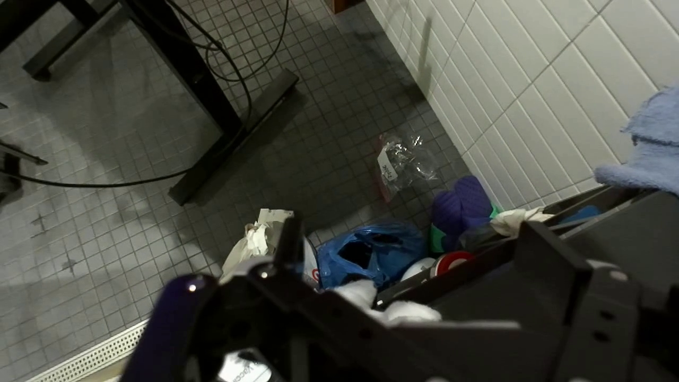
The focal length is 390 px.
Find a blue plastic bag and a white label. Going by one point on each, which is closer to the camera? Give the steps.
Blue plastic bag: at (373, 252), depth ≈ 110.4 cm
White label: at (388, 170), depth ≈ 126.4 cm
Comparison: 110.4 < 126.4
Closer to the camera: blue plastic bag
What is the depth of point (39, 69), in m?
1.407
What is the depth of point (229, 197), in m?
1.324
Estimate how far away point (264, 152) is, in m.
1.361
